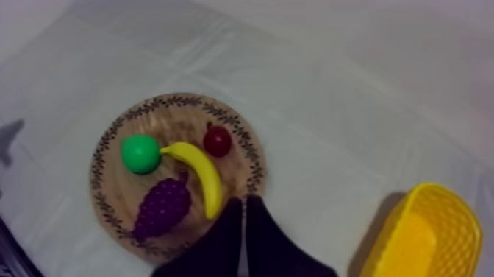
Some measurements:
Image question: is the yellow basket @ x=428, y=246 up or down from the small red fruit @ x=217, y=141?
Down.
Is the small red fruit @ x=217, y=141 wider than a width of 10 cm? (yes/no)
No.
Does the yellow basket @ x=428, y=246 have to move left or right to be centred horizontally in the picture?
Left.
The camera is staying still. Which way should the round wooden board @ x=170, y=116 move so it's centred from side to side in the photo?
Right.
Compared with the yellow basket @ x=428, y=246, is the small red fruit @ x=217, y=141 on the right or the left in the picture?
Left.
